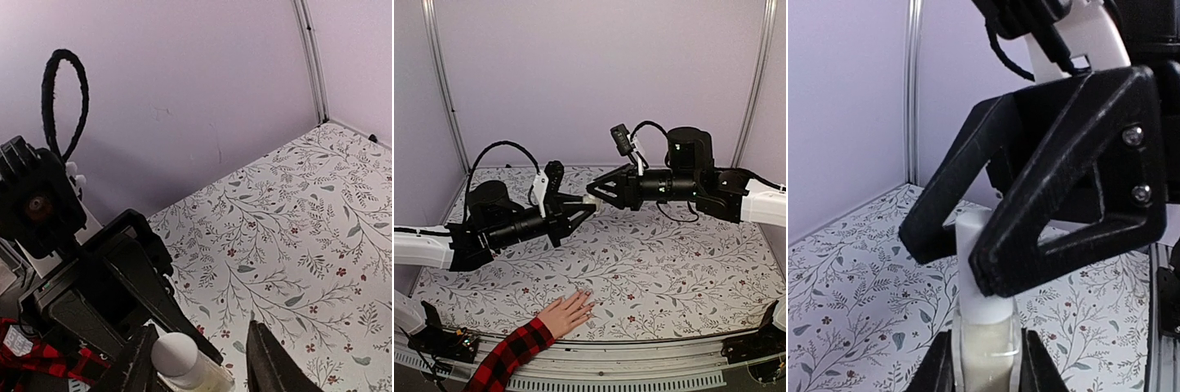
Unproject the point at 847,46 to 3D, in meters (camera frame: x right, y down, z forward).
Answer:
(-0.320, -0.351, 0.575)

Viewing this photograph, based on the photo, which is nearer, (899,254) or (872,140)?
(899,254)

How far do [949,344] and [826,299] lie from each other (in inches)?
17.95

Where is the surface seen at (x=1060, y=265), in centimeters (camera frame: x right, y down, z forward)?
(2.2, 2.0, 7.9)

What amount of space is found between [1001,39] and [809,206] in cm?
60.7

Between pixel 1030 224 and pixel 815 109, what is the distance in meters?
0.649

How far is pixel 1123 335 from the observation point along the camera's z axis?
406 millimetres

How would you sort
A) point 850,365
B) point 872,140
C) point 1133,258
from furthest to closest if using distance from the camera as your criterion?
point 872,140, point 1133,258, point 850,365

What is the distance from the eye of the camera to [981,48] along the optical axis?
0.681 metres

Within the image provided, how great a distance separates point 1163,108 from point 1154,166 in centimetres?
2.9

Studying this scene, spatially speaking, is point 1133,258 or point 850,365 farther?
point 1133,258

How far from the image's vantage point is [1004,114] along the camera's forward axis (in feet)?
0.403

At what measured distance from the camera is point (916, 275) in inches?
20.32

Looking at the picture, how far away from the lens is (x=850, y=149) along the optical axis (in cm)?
68.0

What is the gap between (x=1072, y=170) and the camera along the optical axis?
0.077 m

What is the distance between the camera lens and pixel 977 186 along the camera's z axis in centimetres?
80.3

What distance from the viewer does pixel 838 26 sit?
0.533 m

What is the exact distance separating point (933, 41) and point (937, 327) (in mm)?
709

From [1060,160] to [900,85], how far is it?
2.670 feet

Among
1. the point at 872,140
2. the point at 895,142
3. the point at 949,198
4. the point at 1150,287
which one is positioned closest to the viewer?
the point at 949,198

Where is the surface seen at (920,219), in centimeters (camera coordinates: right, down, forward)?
(-2.1, 0.8, 9.5)

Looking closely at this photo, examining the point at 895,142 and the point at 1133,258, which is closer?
the point at 1133,258

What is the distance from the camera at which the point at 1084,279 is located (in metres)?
0.531
